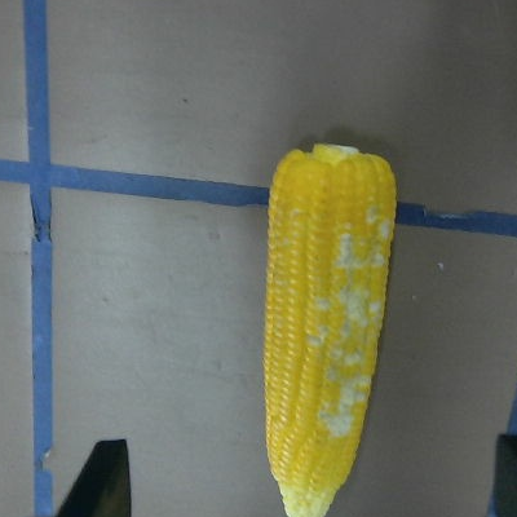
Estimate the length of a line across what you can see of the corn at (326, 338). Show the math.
Physical size ~ 4.6 cm
Endpoints: (265, 336), (376, 340)
Apparent size = sqrt((376 - 265)**2 + (340 - 336)**2) = 111 px
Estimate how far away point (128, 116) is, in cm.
26.6
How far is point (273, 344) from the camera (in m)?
0.254
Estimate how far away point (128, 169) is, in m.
0.273
